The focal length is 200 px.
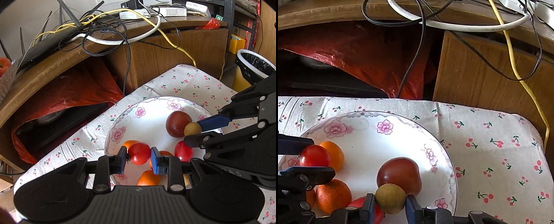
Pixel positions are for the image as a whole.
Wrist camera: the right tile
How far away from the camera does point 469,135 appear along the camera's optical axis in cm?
24.7

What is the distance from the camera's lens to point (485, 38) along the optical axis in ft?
0.744

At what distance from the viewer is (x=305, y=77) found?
1.189ft

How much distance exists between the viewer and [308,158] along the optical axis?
15.1cm

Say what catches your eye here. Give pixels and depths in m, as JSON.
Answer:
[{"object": "red plastic bag", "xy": [347, 52], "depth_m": 0.313}, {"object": "large dark red tomato", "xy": [399, 176], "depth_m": 0.160}, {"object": "small brown round fruit", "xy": [390, 198], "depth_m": 0.131}, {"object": "wooden desk", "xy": [339, 9], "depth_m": 0.213}, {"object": "cherry-print cloth", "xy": [493, 148], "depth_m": 0.235}]

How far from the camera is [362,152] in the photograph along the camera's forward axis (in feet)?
0.703

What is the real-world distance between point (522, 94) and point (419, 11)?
0.562 ft

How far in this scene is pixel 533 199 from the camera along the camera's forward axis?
189mm

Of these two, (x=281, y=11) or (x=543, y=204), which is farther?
(x=281, y=11)

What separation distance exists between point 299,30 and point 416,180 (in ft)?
1.259

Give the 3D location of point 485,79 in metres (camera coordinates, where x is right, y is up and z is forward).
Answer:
(0.092, 0.046, 0.259)

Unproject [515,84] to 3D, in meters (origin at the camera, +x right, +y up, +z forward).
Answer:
(0.134, 0.041, 0.251)

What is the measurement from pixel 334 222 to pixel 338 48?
0.988ft

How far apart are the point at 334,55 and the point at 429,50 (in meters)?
0.196

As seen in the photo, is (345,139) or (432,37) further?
(432,37)

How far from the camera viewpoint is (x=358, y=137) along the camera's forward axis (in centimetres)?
22.3

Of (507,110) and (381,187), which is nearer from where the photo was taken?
(381,187)

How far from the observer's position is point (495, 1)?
14.90 inches
